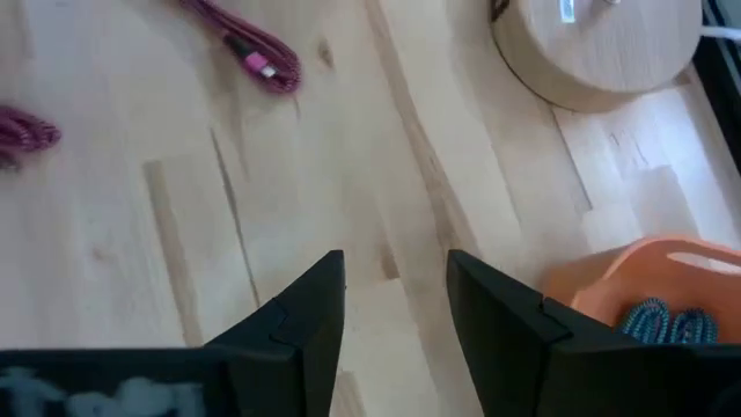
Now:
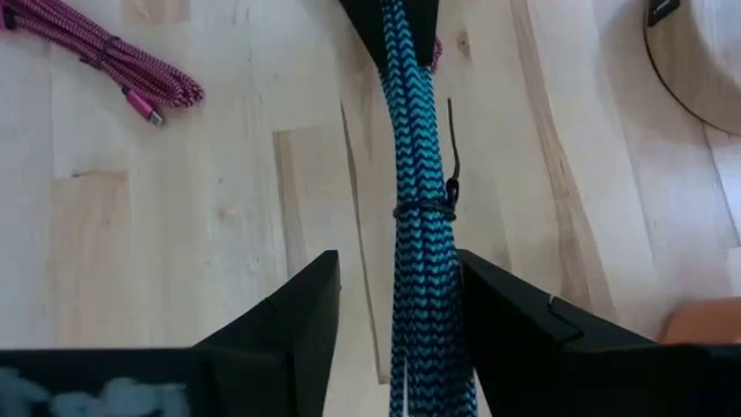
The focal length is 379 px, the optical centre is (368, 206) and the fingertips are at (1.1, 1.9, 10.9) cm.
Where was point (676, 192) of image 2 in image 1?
[535, 169]
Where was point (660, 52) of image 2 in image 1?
[505, 44]
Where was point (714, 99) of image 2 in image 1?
[551, 83]
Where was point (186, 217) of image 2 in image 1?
[58, 264]
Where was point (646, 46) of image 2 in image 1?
[493, 39]
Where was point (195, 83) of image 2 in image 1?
[46, 125]
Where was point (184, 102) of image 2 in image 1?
[36, 146]
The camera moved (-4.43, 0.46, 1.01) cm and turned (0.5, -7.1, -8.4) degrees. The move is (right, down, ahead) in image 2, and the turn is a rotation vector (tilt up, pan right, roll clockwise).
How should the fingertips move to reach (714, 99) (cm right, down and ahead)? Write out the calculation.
Same point in image 1: (551, 83)
Lens distortion: small
With the camera's turn undone = (551, 83) rotated by (-0.5, 7.1, 8.4) degrees = (630, 111)
Disparity in x = 630 - 714 = -84 px
Pixels from centre = 630 - 368 = 262 px
Depth = (focal length × move right - pixels from centre × move ahead) / disparity = (379 × (-4.43) - 262 × 1.01) / (-84) = (-1678.97 - 264.62) / (-84) = -1943.59 / (-84) = 23.1 cm
Right of the camera ≈ 21.5 cm
Down from the camera ≈ -6.6 cm
Offset = (right, down, depth) - fingertips = (21.5, -6.6, 23.1) - (1.1, 1.9, 10.9) = (20.4, -8.5, 12.2) cm
Between the fingers? no
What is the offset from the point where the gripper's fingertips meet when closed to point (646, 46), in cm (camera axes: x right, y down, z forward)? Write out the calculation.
Same point in image 1: (493, 39)
Lens distortion: small
With the camera's turn undone = (493, 39) rotated by (-0.5, 7.1, 8.4) degrees = (571, 58)
Disparity in x = 571 - 646 = -75 px
Pixels from centre = 571 - 368 = 203 px
Depth = (focal length × move right - pixels from centre × move ahead) / disparity = (379 × (-4.43) - 203 × 1.01) / (-75) = (-1678.97 - 205.03) / (-75) = -1884 / (-75) = 25.1 cm
Right of the camera ≈ 18.8 cm
Down from the camera ≈ -10.7 cm
Offset = (right, down, depth) - fingertips = (18.8, -10.7, 25.1) - (1.1, 1.9, 10.9) = (17.7, -12.6, 14.2) cm
Between the fingers? no
